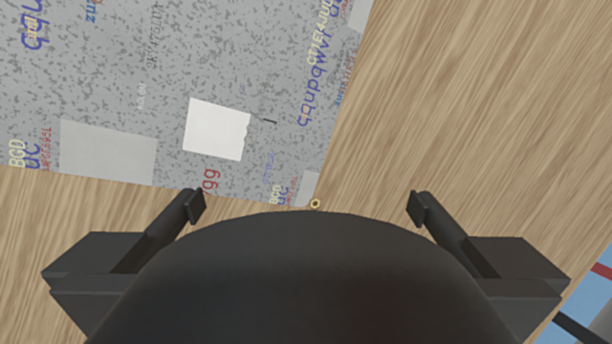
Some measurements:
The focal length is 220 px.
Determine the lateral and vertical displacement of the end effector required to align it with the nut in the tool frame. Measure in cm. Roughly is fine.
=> 1 cm to the right and 7 cm down should do it.
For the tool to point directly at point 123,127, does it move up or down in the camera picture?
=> Up.
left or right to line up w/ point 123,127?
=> Pretty sure it's left.
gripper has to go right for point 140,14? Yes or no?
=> No.
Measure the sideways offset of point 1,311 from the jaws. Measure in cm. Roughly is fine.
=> About 25 cm to the left, I think.
